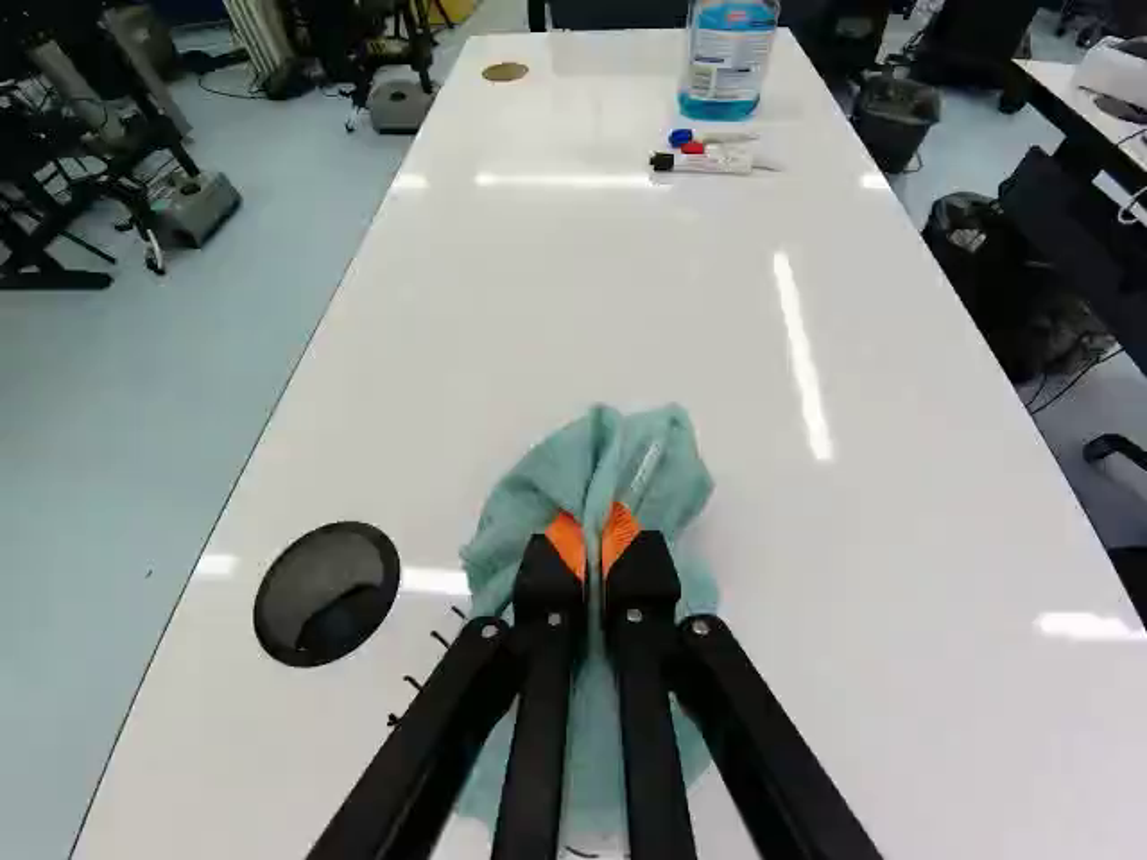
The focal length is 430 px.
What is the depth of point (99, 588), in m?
1.038
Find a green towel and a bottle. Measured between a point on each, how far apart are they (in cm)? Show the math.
Green towel: at (606, 457), depth ~ 17.3 cm
Bottle: at (730, 31), depth ~ 50.8 cm
Difference in the image plane ~ 53.7 cm
Depth difference = 50.8 - 17.3 = 33.5 cm
Total distance = sqrt(difference in the image plane**2 + depth difference**2) = sqrt(53.7**2 + 33.5**2) = 63.3 cm
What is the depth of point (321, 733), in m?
0.229
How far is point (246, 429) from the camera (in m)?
1.281
